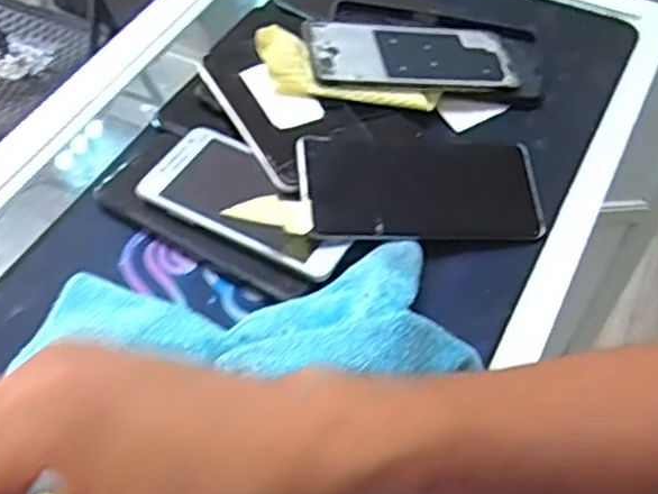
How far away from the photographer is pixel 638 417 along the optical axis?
0.916 feet

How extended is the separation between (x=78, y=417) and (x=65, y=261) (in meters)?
0.279

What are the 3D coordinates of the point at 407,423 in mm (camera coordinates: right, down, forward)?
(27, 62, 249)

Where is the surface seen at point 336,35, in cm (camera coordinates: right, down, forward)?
(0.5, -15.7, 54.8)

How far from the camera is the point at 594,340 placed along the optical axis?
1.667 meters

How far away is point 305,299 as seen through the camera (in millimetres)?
419

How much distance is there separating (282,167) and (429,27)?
0.620 feet

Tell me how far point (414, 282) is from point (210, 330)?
12.0 cm

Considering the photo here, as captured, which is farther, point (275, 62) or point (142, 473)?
point (275, 62)

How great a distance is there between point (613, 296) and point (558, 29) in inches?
47.94

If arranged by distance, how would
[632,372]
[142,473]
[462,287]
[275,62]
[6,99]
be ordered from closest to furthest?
[142,473] < [632,372] < [462,287] < [275,62] < [6,99]

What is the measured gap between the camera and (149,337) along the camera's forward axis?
39.2cm

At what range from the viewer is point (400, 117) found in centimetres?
52.1

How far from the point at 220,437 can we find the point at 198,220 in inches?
10.02

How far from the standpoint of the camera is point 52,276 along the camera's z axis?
1.495 ft

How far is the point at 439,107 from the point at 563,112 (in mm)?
95

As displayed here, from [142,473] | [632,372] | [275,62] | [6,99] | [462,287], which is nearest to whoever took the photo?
[142,473]

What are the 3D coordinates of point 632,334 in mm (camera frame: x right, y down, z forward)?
(702, 201, 1653)

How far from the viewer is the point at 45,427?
7.86 inches

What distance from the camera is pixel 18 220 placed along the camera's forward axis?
0.534 meters

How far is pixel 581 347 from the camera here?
1.669m

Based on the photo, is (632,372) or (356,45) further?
(356,45)

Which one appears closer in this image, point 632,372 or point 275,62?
point 632,372
